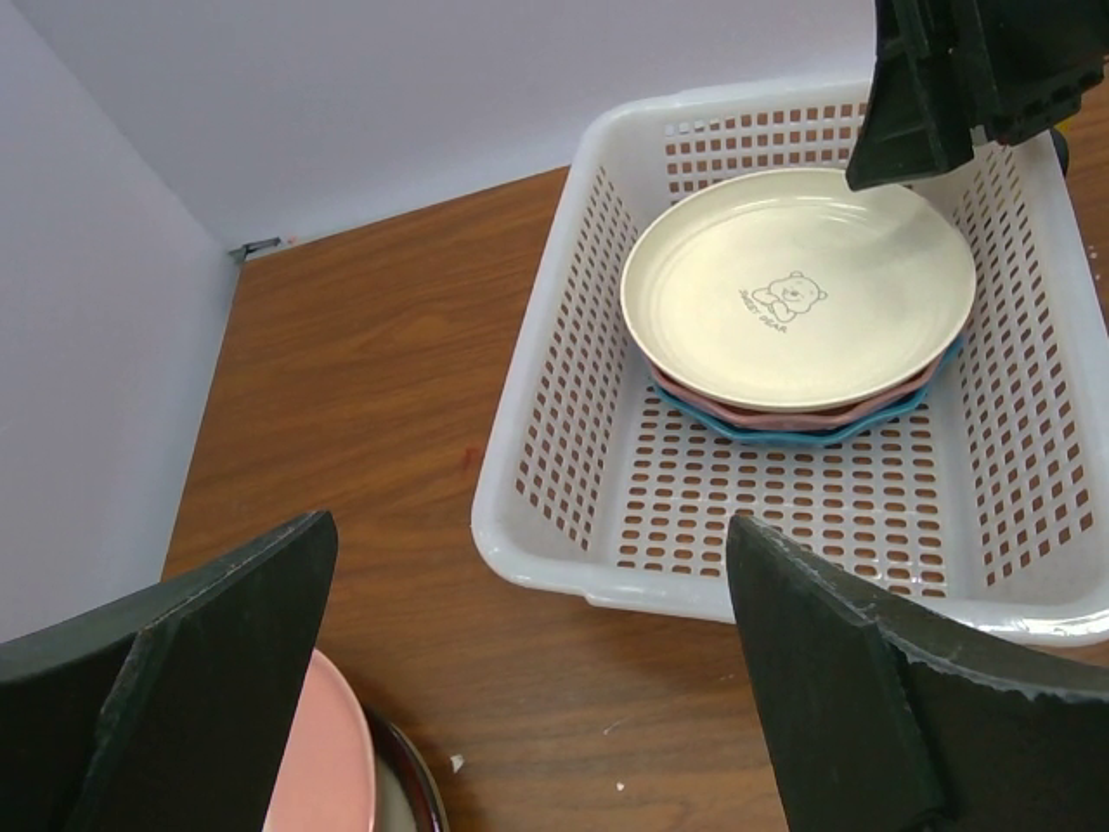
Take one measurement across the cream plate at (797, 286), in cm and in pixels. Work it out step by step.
True size ≈ 19.4 cm
Opposite edges: (621, 290), (972, 290)
Apparent size = 972 - 621 = 351 px
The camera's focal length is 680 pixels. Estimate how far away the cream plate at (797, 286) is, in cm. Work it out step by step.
Distance = focal length * true size / apparent size = 680 * 19.4 / 351 = 37.6 cm
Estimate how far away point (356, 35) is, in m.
0.547
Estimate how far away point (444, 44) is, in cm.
55.8
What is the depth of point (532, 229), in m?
0.580
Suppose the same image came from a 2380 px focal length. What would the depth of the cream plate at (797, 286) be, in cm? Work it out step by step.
Distance = focal length * true size / apparent size = 2380 * 19.4 / 351 = 131.5 cm
